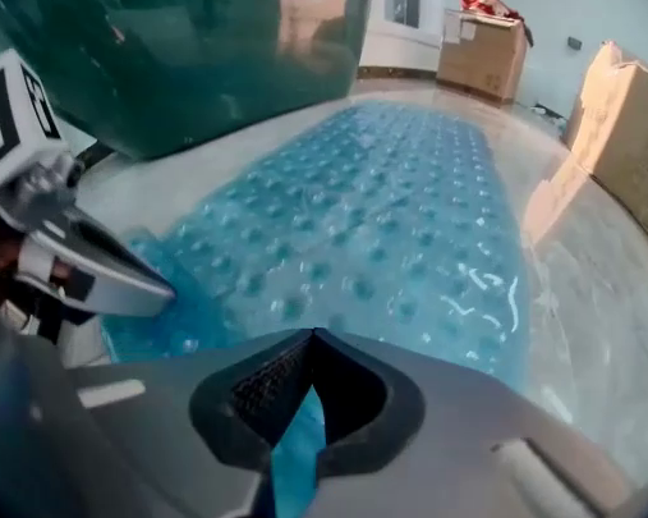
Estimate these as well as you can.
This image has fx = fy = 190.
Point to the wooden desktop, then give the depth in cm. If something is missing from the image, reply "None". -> None
Point to the mat. If something is missing from the image, reply "None". -> (393, 211)
